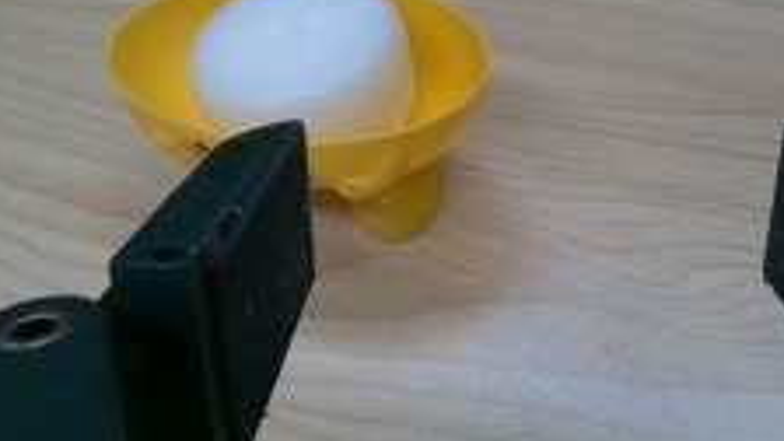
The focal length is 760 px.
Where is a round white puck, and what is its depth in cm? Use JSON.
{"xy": [309, 54], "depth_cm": 21.3}
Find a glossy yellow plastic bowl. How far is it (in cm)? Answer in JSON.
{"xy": [446, 78], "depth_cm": 23.4}
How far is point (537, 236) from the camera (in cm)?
24.1
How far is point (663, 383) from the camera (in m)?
0.206
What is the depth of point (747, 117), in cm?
26.3
